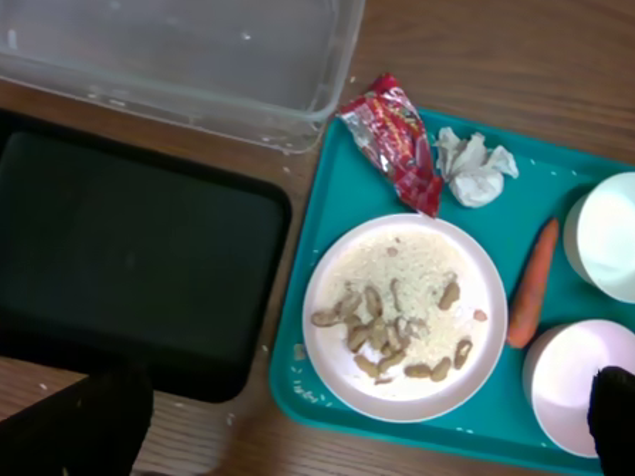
Q: Were the wrist camera rolled upside down about its lens axis, would the carrot show up to the right or left of the red wrapper?
A: Left
Q: Which side border of the image, left or right, has less space between it and the black tray at 115,249?
A: Left
Q: Cropping away the lower part of the picture bit by bit, which of the tissue or the carrot is the last to remain?
A: The tissue
Q: Sweeping the carrot closer to the red wrapper: fingers go on which side of the carrot, right or left, in the camera view?
A: Right
Q: Would the right arm have the shorter reach to the tissue, if arms stood at the photo's left and right edges?
A: Yes
Q: With y measured downward from the top of the image, whose center has the higher y number, the carrot or the tissue?
A: The carrot
